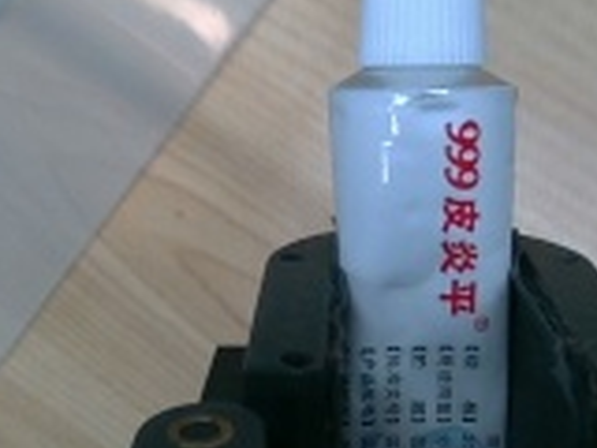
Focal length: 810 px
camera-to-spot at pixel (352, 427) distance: 9.4 centimetres
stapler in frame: 0
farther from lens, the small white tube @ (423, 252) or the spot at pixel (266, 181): the spot at pixel (266, 181)
